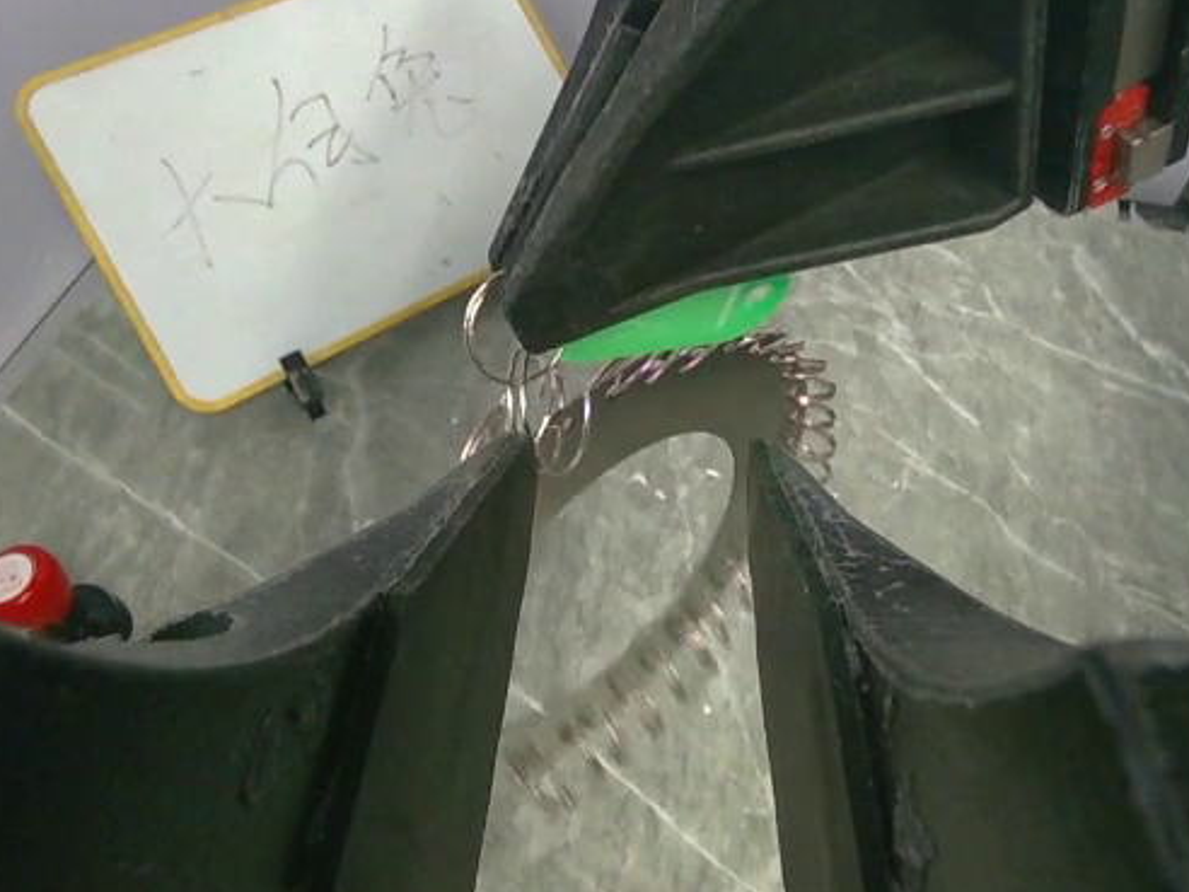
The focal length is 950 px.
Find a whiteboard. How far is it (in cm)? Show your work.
Location: (283, 172)
Edge pixels: (98, 260), (544, 37)
Span in the image = sqrt((544 - 98)^2 + (260 - 37)^2) = 499 px
Actual span ≈ 29.7 cm
Distance = focal length * actual span / span in the image = 950 * 29.7 / 499 = 56.5 cm
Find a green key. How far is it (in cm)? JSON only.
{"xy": [718, 315], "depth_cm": 16.7}
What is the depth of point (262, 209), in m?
0.551
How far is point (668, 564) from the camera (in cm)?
49.7
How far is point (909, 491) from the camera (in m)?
0.521
